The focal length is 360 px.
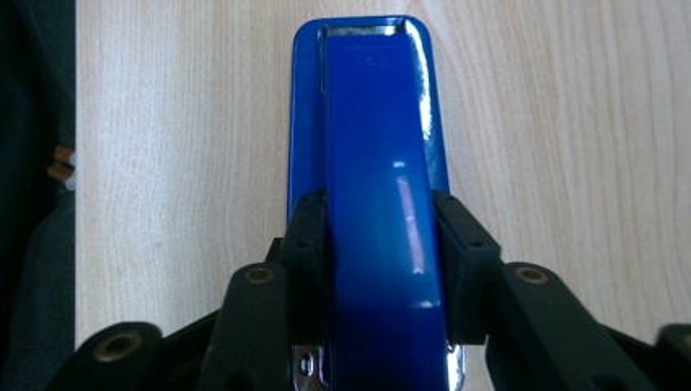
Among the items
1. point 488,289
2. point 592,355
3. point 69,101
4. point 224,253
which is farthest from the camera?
point 69,101

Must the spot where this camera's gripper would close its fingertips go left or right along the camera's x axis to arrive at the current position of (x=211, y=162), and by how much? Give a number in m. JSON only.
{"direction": "left", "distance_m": 0.058}

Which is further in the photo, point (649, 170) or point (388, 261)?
point (649, 170)

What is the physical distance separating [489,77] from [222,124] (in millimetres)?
102

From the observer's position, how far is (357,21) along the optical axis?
0.11 metres

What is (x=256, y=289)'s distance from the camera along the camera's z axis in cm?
6.4

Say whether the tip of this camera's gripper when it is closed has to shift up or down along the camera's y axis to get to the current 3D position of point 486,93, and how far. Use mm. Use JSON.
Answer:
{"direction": "up", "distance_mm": 45}

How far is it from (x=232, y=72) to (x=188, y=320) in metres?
0.09

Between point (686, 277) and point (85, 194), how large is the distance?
0.22 m

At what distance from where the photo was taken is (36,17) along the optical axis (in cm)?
21.1

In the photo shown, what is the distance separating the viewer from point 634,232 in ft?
0.42

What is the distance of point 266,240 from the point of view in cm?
12.7

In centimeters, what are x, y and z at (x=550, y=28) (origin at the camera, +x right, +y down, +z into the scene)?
(7.9, -6.4, 13.5)

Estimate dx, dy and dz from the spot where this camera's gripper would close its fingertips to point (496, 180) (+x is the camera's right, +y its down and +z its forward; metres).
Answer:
(0.047, -0.012, 0.017)

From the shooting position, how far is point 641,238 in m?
0.13

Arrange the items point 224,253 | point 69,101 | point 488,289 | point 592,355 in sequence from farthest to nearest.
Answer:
point 69,101
point 224,253
point 488,289
point 592,355

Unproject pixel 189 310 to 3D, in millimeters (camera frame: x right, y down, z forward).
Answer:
(-55, 41, 124)

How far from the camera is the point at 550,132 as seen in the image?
0.13m

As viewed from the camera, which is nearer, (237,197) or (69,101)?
(237,197)

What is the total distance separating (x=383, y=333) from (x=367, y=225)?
23 mm

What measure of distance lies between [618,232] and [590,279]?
2.0cm

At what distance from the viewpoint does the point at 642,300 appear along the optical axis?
0.12 meters

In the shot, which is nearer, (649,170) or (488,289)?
(488,289)

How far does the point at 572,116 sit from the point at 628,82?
2.6cm

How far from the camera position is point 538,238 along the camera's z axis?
0.418 feet

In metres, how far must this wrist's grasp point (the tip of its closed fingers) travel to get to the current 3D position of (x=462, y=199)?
0.04

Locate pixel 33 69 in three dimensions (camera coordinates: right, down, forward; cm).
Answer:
(-17.5, -7.1, 19.8)
